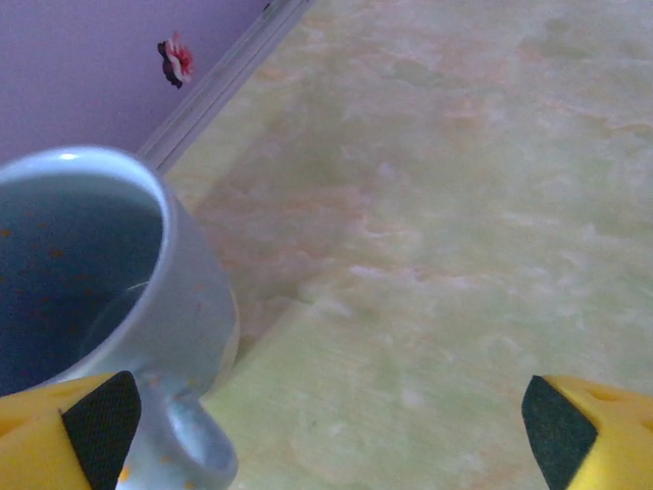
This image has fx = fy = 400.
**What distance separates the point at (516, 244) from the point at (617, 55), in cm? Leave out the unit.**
19.0

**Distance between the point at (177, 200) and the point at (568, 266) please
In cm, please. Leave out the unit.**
18.8

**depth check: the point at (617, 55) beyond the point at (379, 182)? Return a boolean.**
True

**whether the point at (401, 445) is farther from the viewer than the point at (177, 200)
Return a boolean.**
True

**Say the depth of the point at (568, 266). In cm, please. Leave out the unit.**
20.2

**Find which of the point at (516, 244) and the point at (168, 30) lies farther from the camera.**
point at (168, 30)

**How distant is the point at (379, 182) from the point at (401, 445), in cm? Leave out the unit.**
14.3

